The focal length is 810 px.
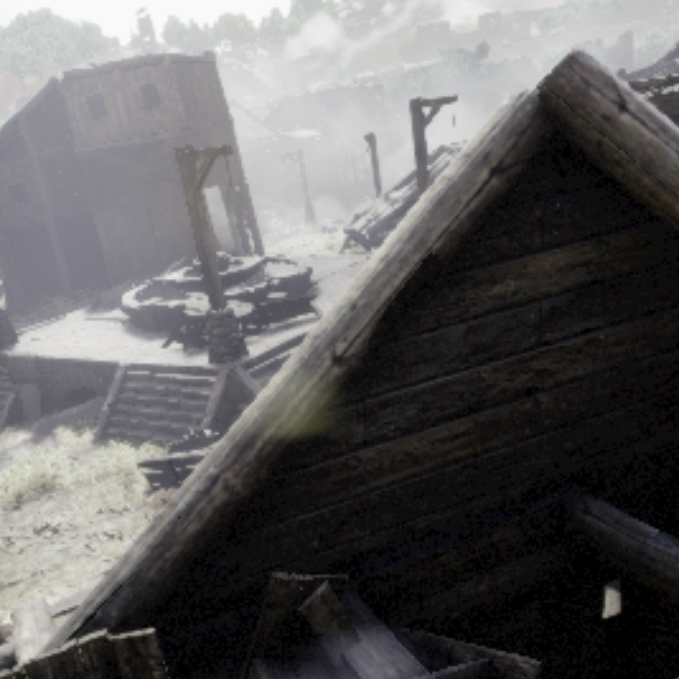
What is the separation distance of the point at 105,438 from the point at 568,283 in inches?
649

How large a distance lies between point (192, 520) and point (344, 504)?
1249 mm

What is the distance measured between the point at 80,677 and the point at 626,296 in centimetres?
494

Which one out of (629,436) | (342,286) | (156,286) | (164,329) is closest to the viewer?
(629,436)

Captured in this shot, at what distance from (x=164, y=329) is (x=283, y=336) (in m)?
4.98

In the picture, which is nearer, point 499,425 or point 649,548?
point 649,548

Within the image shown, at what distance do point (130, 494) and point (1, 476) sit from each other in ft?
14.6

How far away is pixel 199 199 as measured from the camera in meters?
19.6

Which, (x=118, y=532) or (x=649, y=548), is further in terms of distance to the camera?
(x=118, y=532)

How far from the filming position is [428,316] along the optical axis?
19.7 ft

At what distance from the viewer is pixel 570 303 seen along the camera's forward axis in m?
6.48

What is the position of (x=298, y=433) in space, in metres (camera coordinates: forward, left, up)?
(5.46, 0.27, -0.65)

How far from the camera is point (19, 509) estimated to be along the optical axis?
675 inches

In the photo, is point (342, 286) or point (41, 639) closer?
point (41, 639)

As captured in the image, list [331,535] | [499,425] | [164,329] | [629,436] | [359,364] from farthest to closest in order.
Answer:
[164,329], [629,436], [499,425], [331,535], [359,364]

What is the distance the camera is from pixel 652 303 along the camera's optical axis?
6.80 meters

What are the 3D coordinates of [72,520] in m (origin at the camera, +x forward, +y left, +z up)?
(16.23, 5.50, -3.73)

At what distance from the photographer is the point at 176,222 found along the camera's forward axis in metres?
41.7

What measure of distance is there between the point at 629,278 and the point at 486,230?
1.38m

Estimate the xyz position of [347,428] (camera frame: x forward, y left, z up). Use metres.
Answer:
(5.89, -0.05, -0.67)

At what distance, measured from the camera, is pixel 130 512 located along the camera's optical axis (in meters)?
16.1

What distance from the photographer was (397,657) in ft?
16.4

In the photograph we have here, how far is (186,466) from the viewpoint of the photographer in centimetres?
1569
